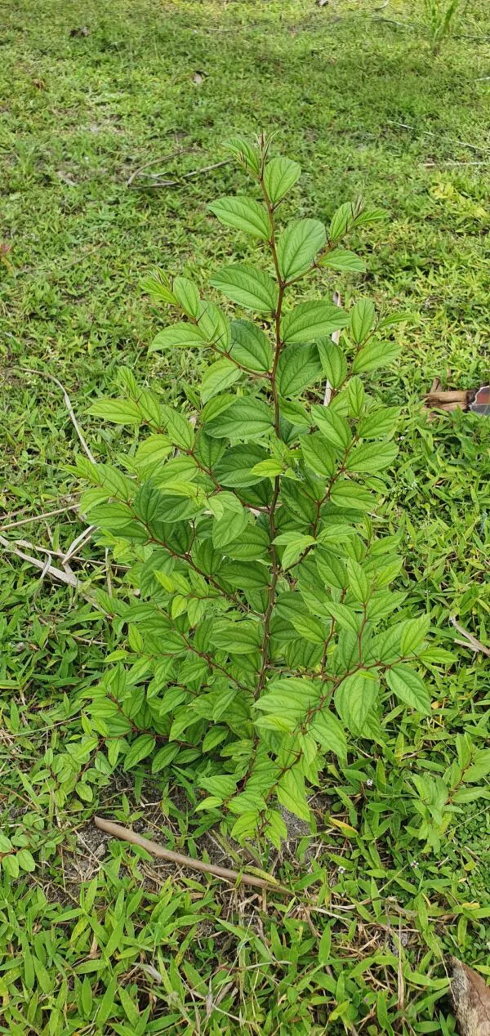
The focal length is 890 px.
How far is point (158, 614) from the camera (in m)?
1.178
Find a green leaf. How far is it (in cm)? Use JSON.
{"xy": [242, 420], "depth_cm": 95.5}
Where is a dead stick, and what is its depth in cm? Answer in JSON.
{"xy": [184, 860], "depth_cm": 129.2}
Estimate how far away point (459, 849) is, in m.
1.309
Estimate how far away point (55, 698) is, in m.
1.504
